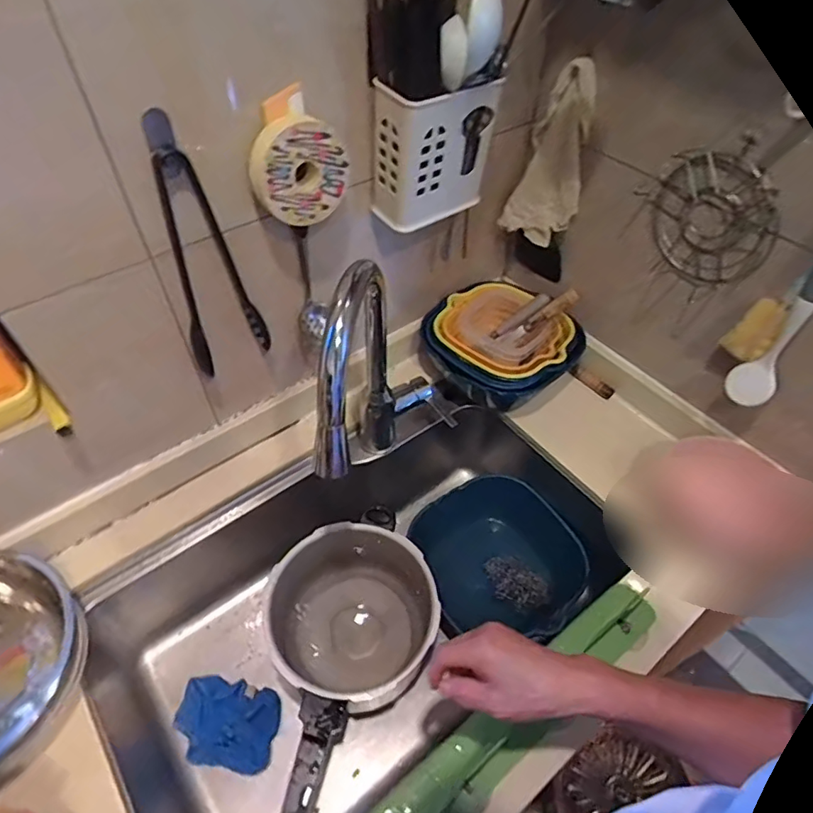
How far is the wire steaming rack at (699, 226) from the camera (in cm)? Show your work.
Edges: (691, 149), (731, 286)
True size ≈ 17.3 cm
Size in pixels = √((731 − 691)² + (286 − 149)²) = 143 px
Focal length ≈ 540 px
Depth = focal length × true size ÷ size in pixels = 540 × 17.3 ÷ 143 = 65.3 cm
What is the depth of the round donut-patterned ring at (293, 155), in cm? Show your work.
Edges: (296, 83), (296, 227)
True size ≈ 15.2 cm
Size in pixels = 227 − 83 = 144 px
Depth = focal length × true size ÷ size in pixels = 540 × 15.2 ÷ 144 = 57.0 cm
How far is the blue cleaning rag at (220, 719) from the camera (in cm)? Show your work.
Edges: (175, 712), (277, 733)
True size ≈ 14.5 cm
Size in pixels = √((277 − 175)² + (733 − 712)²) = 104 px
Depth = focal length × true size ÷ size in pixels = 540 × 14.5 ÷ 104 = 75.3 cm
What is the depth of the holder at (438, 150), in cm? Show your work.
Edges: (395, 91), (395, 232)
True size ≈ 16.8 cm
Size in pixels = 232 − 91 = 141 px
Depth = focal length × true size ÷ size in pixels = 540 × 16.8 ÷ 141 = 64.3 cm
